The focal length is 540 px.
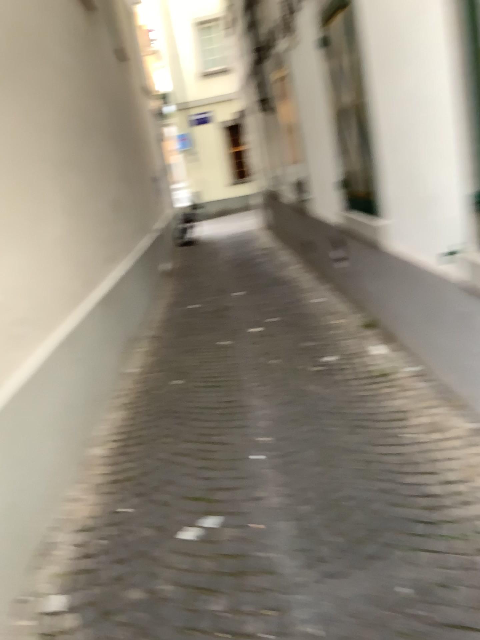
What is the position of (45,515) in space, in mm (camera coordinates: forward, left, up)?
(2316, 840, -844)

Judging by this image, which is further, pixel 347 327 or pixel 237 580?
pixel 347 327

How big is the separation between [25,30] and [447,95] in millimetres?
2437

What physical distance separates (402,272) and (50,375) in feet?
7.39

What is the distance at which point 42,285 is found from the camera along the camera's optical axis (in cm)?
293

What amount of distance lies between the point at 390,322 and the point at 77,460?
2.52 meters

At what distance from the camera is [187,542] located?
2.26 m

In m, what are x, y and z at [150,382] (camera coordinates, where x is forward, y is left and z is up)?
(4.09, 0.69, -0.49)

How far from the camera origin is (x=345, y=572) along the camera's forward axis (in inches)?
77.1

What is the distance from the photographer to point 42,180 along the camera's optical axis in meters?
3.27

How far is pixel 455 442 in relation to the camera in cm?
254

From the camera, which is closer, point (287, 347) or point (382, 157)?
point (382, 157)

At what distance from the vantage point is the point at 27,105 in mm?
3156

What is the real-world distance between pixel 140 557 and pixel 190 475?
1.99 ft

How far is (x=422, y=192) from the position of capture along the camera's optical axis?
2.94 meters

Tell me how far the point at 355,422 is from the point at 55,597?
1.68 m

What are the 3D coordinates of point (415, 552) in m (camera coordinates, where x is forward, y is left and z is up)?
(1.96, -0.63, -0.85)

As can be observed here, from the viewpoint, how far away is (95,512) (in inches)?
98.7

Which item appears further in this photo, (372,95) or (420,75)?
(372,95)

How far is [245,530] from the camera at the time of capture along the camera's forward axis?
229cm

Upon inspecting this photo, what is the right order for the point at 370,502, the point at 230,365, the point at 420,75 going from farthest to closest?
1. the point at 230,365
2. the point at 420,75
3. the point at 370,502

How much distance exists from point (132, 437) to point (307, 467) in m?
1.13

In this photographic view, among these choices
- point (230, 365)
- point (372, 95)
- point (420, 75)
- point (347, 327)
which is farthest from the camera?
point (347, 327)
